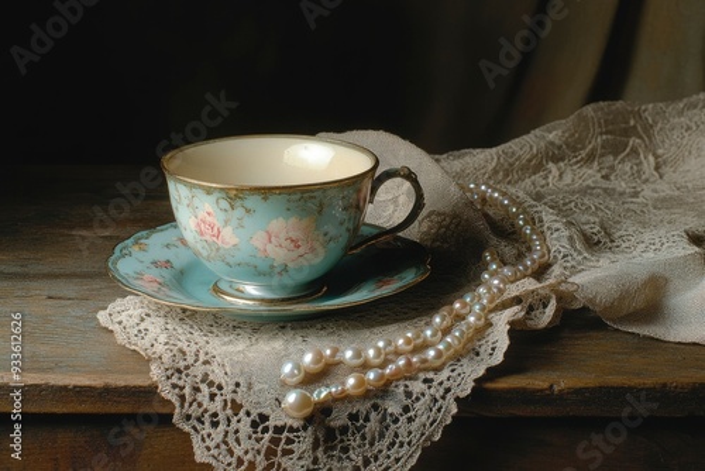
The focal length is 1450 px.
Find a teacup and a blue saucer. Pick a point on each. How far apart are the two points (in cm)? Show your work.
Teacup: at (277, 210), depth: about 61.8 cm
Blue saucer: at (195, 282), depth: about 66.6 cm
Difference across the image: about 5.1 cm
Depth difference = 66.6 - 61.8 = 4.8 cm
Total distance = sqrt(difference across the image^2 + depth difference^2) = sqrt(5.1^2 + 4.8^2) = 7.0 cm
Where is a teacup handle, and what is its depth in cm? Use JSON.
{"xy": [408, 219], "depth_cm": 68.0}
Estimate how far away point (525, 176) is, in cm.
84.7
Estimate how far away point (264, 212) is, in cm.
61.8
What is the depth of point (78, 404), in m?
0.596
